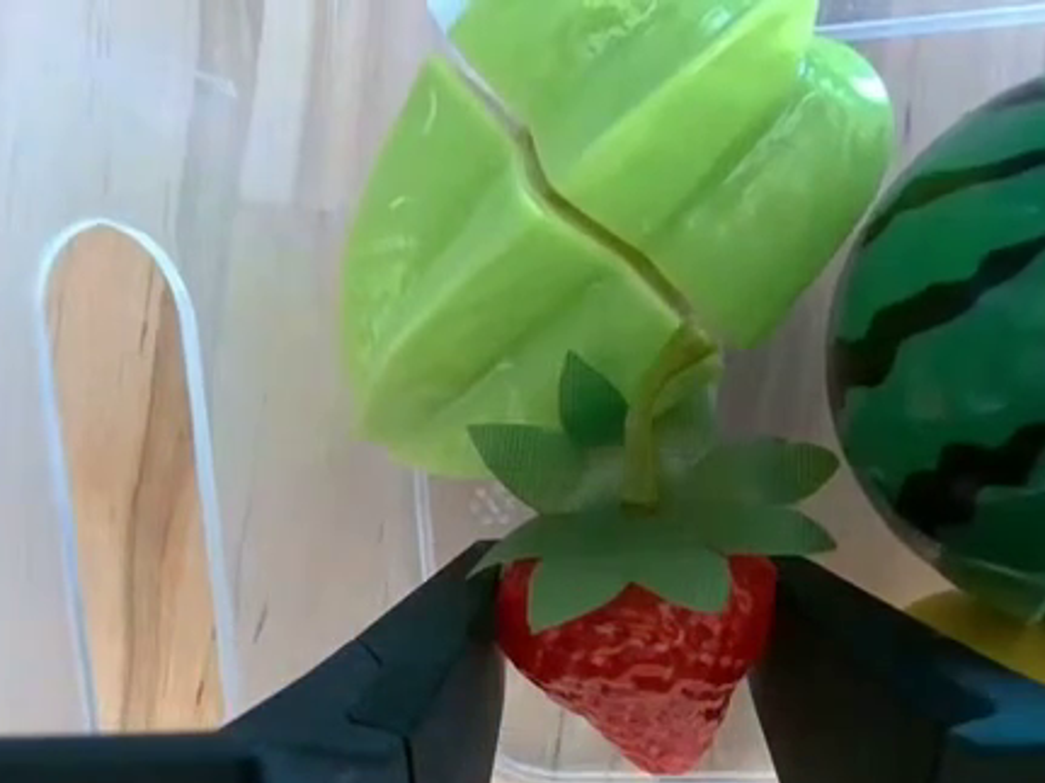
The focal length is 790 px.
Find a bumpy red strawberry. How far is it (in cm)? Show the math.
Position in the image: (634, 655)
Endpoints: (525, 427), (764, 643)
Apparent size = √((764 - 525)² + (643 - 427)²) = 322 px
Real size ≈ 3.6 cm
Distance = focal length · real size / apparent size = 790 · 3.6 / 322 = 8.8 cm
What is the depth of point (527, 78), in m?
0.085
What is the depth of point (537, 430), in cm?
9.3
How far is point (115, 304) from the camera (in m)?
0.136
